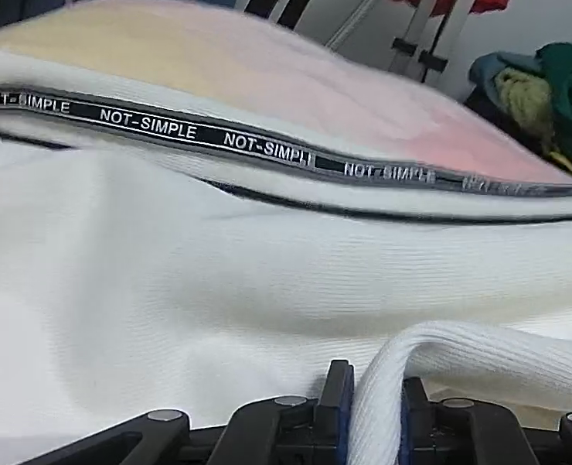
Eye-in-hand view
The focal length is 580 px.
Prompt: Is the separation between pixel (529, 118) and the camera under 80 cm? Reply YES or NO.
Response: NO

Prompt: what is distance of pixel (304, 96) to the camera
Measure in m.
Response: 0.380 m

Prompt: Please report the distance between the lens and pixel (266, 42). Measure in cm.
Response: 43.5 cm

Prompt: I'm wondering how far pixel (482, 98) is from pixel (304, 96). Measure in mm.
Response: 1152 mm

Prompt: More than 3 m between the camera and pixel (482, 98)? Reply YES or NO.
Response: NO

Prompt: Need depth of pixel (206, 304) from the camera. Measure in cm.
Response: 15.9 cm

